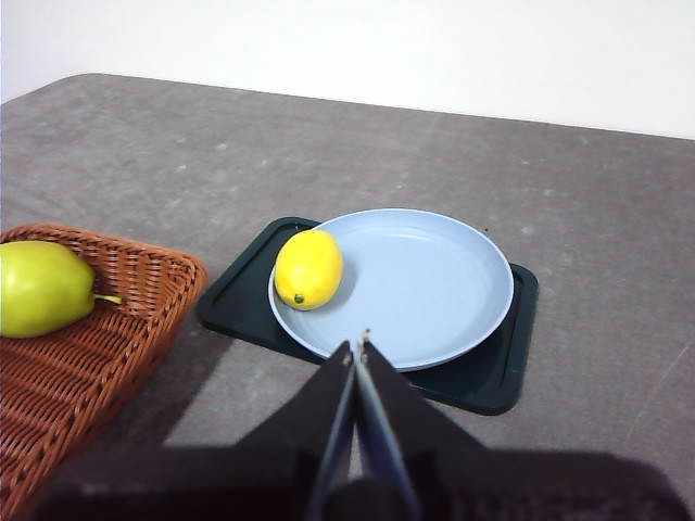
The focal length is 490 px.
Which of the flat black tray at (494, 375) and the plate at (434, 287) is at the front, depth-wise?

The flat black tray

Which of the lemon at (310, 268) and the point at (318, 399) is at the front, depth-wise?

The point at (318, 399)

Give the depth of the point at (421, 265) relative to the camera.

Roughly 44.2 centimeters

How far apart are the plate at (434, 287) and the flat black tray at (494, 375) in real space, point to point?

Roughly 9.4 centimeters

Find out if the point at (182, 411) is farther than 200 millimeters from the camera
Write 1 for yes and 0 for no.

1

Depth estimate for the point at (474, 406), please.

Roughly 33.6 centimeters

